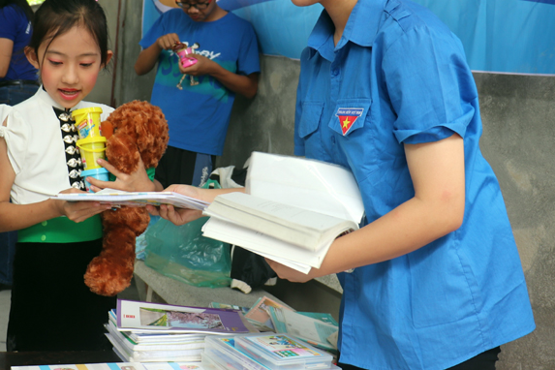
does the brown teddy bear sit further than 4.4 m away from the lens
no

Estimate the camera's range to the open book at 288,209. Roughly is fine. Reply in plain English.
1.4 m.

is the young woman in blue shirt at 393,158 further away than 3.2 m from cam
no

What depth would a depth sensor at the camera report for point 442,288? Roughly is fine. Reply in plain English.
It's 1.4 m away.

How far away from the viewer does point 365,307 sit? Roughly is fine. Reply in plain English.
About 1.5 m.

